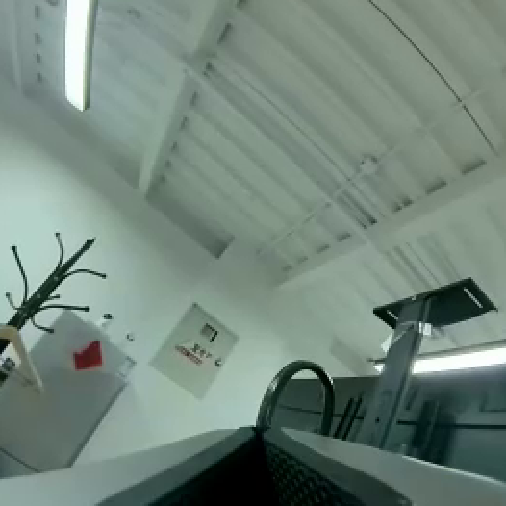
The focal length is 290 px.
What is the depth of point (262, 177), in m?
1.946
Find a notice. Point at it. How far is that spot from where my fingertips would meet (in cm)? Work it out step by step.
Where the fingertips would meet: pixel (241, 425), depth ≈ 10.7 cm
Notice: pixel (195, 351), depth ≈ 213.9 cm
Forward = object depth - fingertip depth = 213.9 - 10.7 = 203.2 cm
Right of the fingertips ≈ -47.8 cm
Down from the fingertips ≈ 41.3 cm
Straight-line distance = √(forward² + right² + down²) = √(203.2² + (-47.8)² + 41.3²) = 212.8 cm
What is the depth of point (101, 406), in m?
1.435
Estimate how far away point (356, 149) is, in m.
1.453
